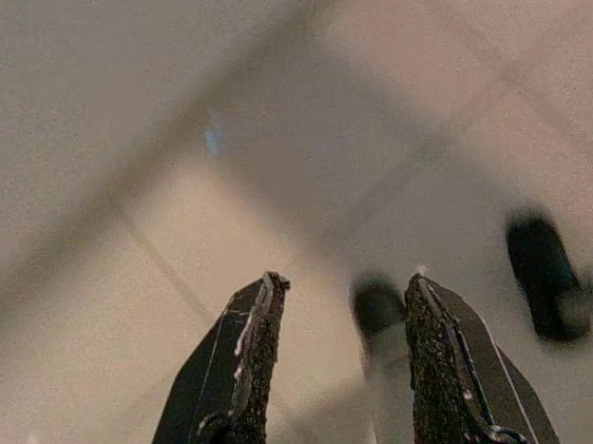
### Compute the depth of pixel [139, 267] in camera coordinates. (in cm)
69.3

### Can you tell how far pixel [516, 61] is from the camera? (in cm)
63.3

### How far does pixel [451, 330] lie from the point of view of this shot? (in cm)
8.4

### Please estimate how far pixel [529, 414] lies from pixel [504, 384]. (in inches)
0.2

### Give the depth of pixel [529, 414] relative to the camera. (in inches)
2.7

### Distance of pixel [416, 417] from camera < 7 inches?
yes

